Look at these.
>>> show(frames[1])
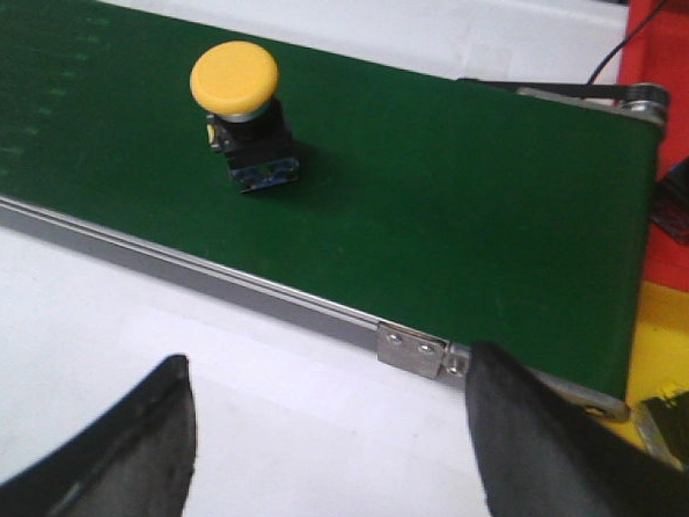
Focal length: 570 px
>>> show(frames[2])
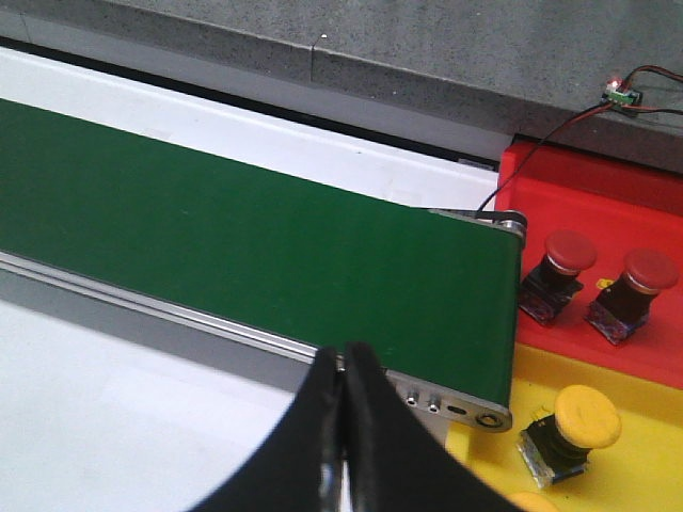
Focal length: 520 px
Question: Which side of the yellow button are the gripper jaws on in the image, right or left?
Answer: left

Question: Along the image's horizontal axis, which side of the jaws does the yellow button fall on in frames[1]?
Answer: left

